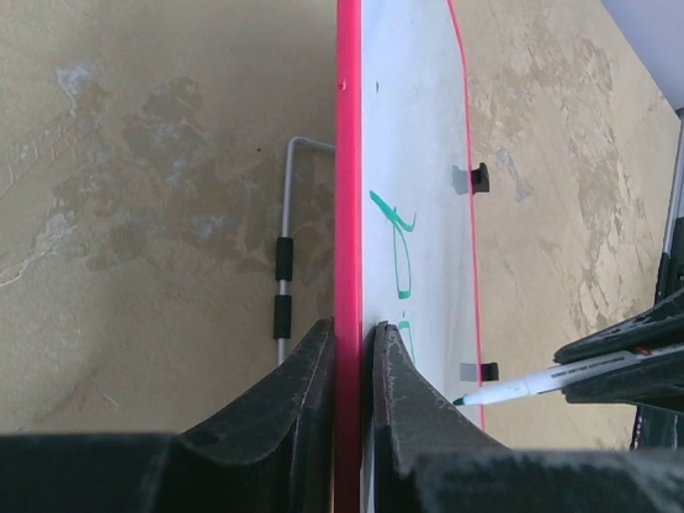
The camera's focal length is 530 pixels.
The distance between the lens and point (514, 276) is 456 mm.
The camera is separated from point (84, 117) by 284 mm.
Between point (68, 322) and point (518, 67), the distance is 457 mm.
Of the two, point (296, 101) and point (519, 146), the one nearest the camera is point (296, 101).
Of point (388, 63) and point (518, 67), the one farther from the camera is point (518, 67).
